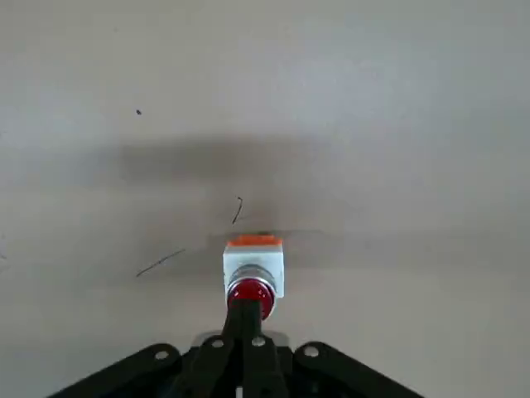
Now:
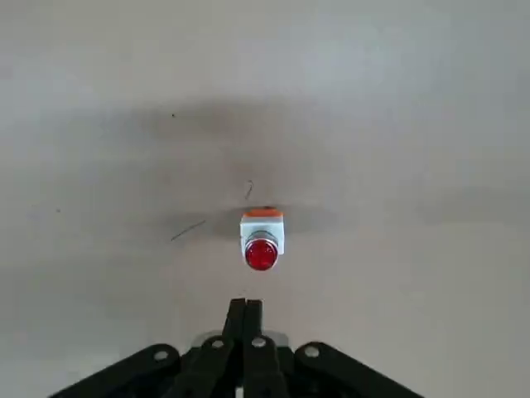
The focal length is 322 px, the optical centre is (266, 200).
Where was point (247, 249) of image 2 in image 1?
[230, 291]
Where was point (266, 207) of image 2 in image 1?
[260, 233]
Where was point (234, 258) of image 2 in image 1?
[215, 300]
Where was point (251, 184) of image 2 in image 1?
[241, 203]
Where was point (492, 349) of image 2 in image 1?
out of view
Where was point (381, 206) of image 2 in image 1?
[409, 233]
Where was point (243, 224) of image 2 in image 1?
[226, 255]
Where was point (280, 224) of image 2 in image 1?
[278, 254]
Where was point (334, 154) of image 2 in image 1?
[347, 165]
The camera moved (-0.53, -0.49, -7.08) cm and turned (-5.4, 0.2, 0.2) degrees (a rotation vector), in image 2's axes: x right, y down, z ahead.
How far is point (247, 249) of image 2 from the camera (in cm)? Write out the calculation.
In image 1: (230, 291)
Lens distortion: small
With the camera's turn undone = (230, 291) rotated by (5.4, -0.2, -0.2) degrees = (230, 259)
Parallax in x = 230 - 247 = -17 px
Pixels from centre = 230 - 266 = -36 px
Depth = (focal length * move right - pixels from centre * move ahead) / parallax = (322 * (-0.53) - (-36) * (-7.08)) / (-17) = (-170.66 - 254.88) / (-17) = -425.54 / (-17) = 25.0 cm
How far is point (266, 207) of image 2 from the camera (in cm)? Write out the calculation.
In image 1: (260, 233)
Lens distortion: small
With the camera's turn undone = (260, 233) rotated by (5.4, -0.2, -0.2) degrees = (259, 203)
Parallax in x = 259 - 266 = -7 px, too small to triangulate
Estimated depth: about 32.0 cm
